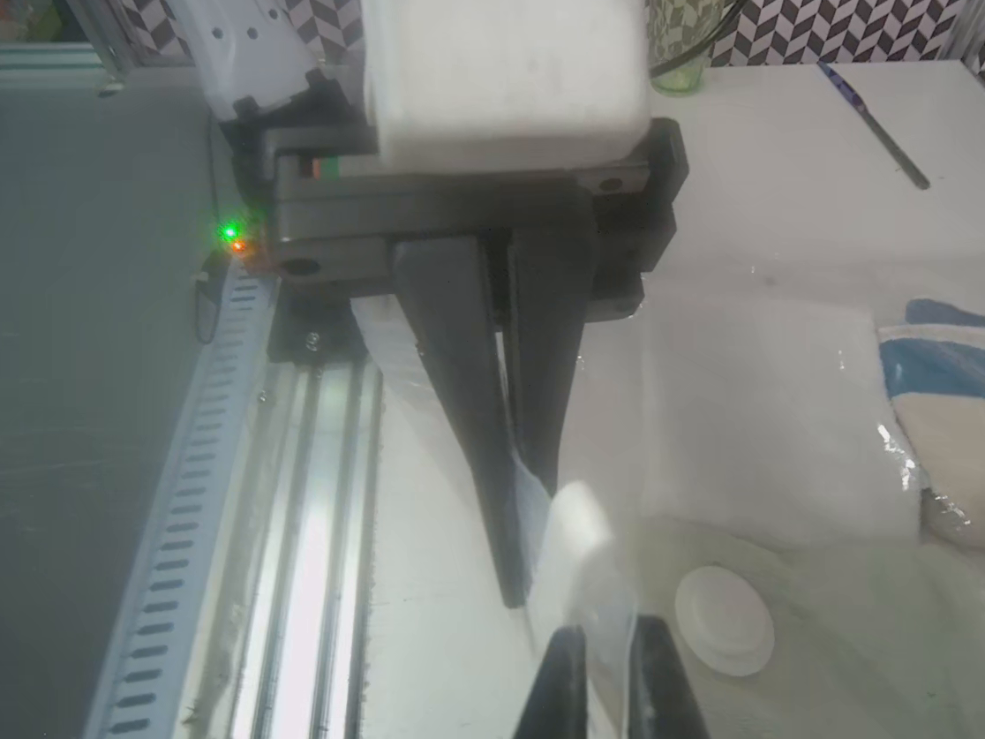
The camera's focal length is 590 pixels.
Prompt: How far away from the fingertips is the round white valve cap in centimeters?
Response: 28.8

